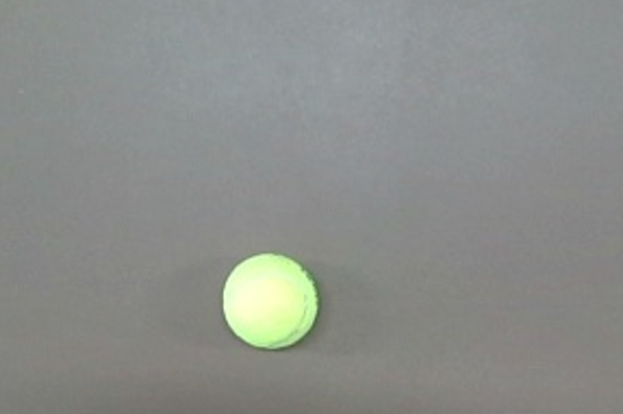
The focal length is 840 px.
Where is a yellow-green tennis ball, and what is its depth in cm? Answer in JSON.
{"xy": [268, 291], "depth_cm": 56.2}
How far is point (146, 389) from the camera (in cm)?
62.5
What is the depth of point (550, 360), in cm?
62.2
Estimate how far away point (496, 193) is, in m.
0.60
